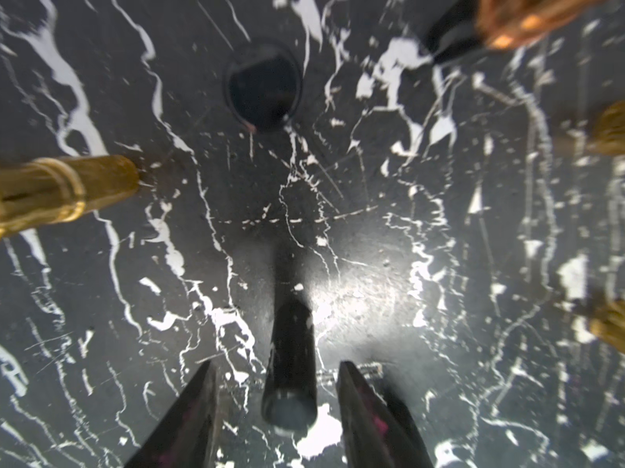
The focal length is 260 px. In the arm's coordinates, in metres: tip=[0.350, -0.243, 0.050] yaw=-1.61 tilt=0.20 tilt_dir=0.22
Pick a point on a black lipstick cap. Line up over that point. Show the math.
Black lipstick cap: pixel (291, 377)
Spot straight below the gripper: (281, 376)
Error right in the image ≈ 0.004 m
Error up in the image ≈ 0.003 m
Image right, in the arm's axes = (cos(yaw), sin(yaw)) = (cos(-1.61), sin(-1.61)) = (-0.039, -0.999)
Image up, in the arm's axes = (-sin(yaw), cos(yaw)) = (0.999, -0.039)
Move = error right · image right + error up · image up = 0.004 · (-0.039, -0.999) + 0.003 · (0.999, -0.039) = (0.003, -0.004) m
Target = tip + move = (0.350, -0.243) + (0.003, -0.004) = (0.353, -0.247) m
Distance to move = √(0.003² + (-0.004)²) = 0.005 m
Already lined up (within 0.02 m)? 0.005 < 0.02, so yes
